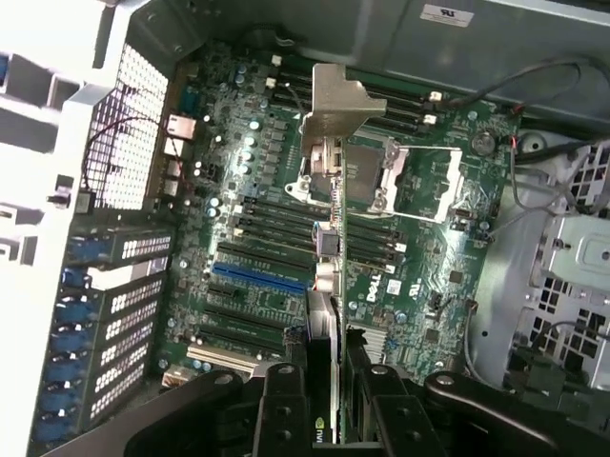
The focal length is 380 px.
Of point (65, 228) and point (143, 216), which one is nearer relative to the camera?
point (65, 228)

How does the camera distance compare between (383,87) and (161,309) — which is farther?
(161,309)

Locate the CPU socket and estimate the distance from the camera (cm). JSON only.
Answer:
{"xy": [365, 175], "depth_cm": 34.3}

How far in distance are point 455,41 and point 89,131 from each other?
243 millimetres

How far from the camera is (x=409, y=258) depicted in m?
0.346

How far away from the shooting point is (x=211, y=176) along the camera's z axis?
1.124 ft

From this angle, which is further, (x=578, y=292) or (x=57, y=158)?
(x=578, y=292)

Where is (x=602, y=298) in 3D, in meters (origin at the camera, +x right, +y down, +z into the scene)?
(0.225, 0.049, 0.279)

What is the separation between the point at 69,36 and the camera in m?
0.373

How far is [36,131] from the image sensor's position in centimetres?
35.9

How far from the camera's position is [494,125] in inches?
13.29

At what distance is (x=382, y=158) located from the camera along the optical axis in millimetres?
341

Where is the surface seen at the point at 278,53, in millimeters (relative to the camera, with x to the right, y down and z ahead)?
(-23, -164, 340)

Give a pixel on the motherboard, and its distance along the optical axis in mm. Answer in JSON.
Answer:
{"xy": [239, 189], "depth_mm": 351}

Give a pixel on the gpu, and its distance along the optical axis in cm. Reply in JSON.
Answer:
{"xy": [326, 238], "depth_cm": 15.0}

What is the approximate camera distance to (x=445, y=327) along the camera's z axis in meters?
0.347

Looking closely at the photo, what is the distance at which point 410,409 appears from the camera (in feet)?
0.276

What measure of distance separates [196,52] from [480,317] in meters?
0.364

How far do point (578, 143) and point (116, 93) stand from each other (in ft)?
1.280

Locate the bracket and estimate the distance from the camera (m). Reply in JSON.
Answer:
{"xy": [335, 106], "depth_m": 0.116}

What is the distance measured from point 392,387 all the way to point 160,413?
58 millimetres
